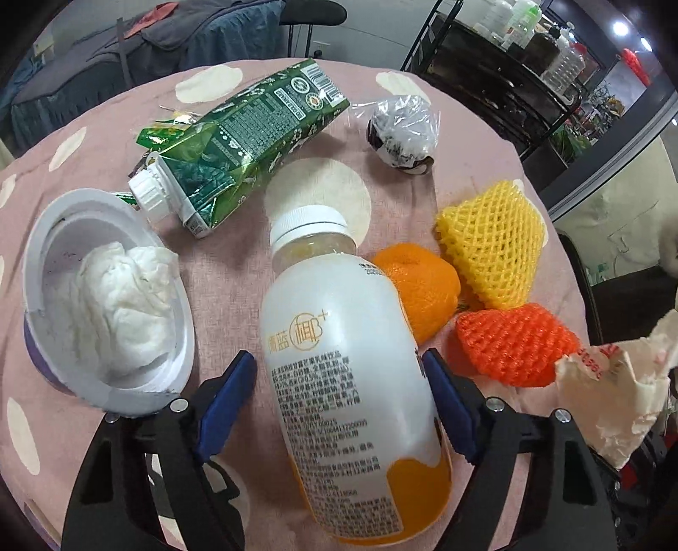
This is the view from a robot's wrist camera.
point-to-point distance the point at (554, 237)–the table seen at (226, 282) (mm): 302
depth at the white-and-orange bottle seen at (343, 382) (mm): 72
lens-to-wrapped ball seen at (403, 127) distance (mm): 130
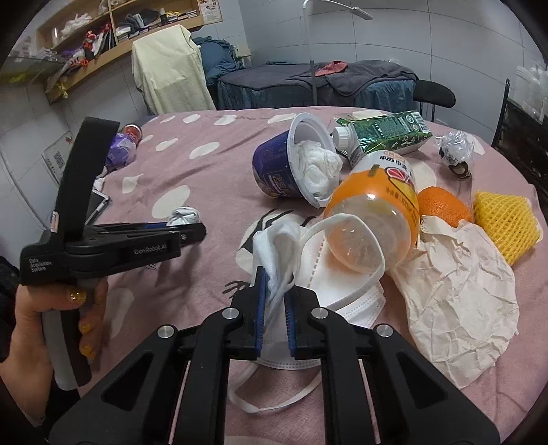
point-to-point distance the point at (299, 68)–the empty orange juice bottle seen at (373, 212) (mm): 1488
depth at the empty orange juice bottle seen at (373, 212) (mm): 107
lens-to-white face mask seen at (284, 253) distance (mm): 107
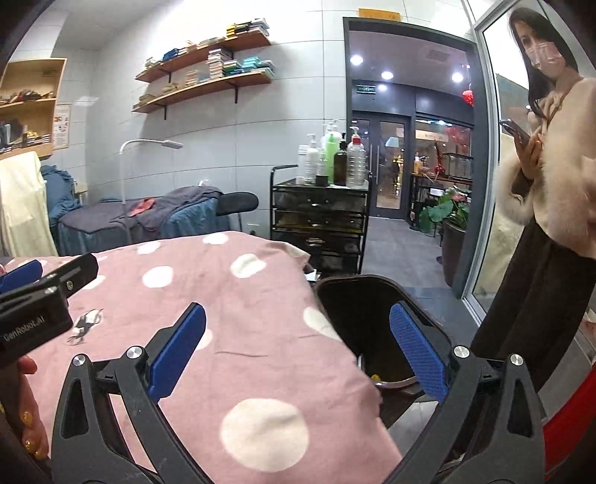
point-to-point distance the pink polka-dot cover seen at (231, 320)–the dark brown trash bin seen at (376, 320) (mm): 377
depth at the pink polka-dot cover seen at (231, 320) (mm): 305
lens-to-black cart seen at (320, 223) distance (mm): 803
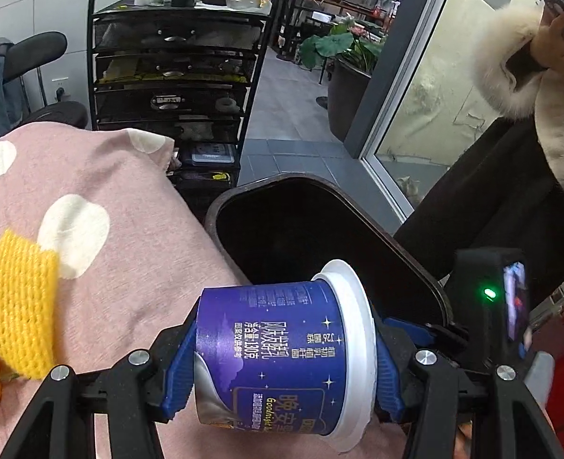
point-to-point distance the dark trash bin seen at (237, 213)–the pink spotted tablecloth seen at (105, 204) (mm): 173
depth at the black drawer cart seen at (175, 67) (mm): 463
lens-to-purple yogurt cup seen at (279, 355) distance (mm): 88
